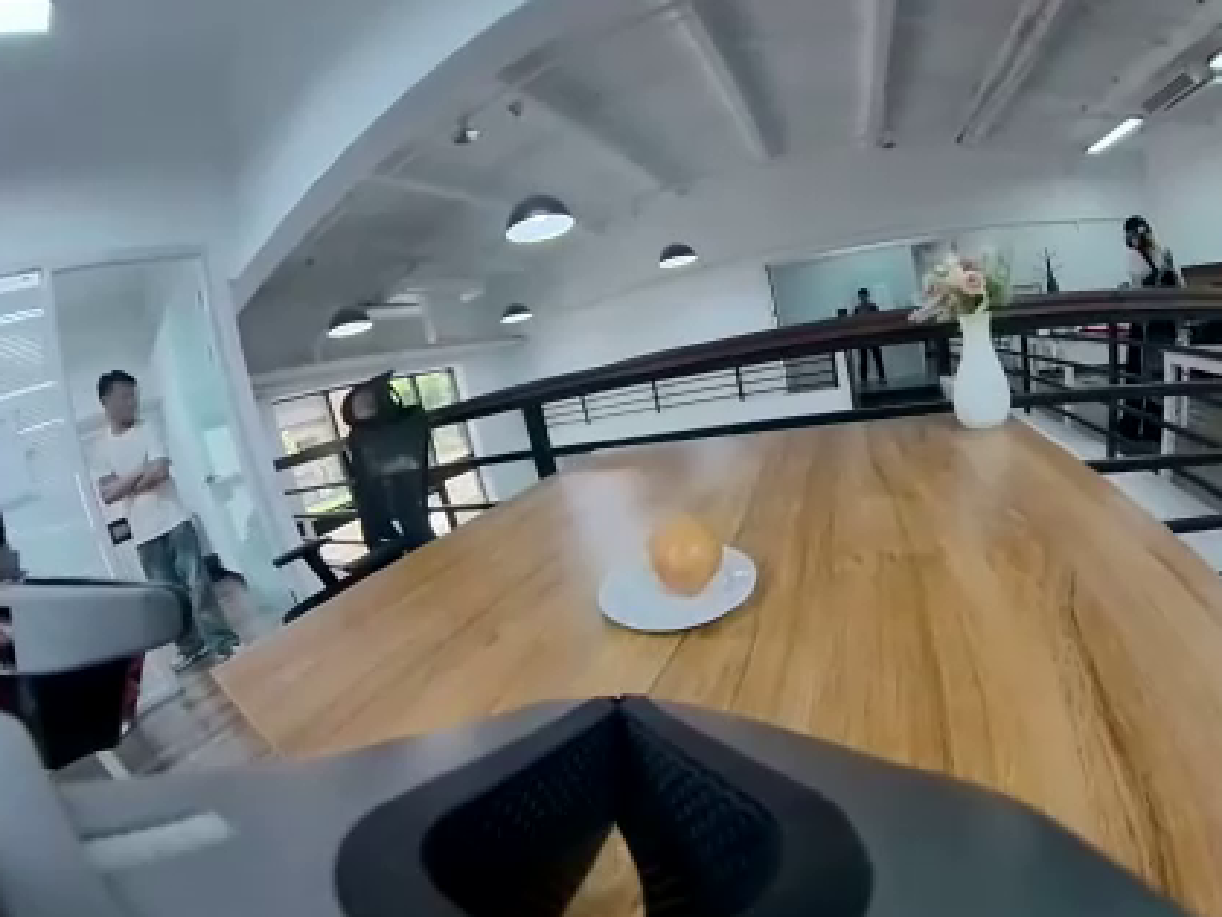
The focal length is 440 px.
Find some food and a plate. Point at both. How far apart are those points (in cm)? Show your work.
Food: pixel (685, 554), depth ≈ 37.8 cm
Plate: pixel (635, 606), depth ≈ 39.8 cm
Offset across the image ≈ 6.8 cm
Depth offset = 39.8 − 37.8 = 2.0 cm
Distance = √(offset across the image² + depth offset²) = √(6.8² + 2.0²) = 7.1 cm
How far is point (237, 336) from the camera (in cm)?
216.1
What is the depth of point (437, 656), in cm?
39.1
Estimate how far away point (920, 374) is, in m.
5.490
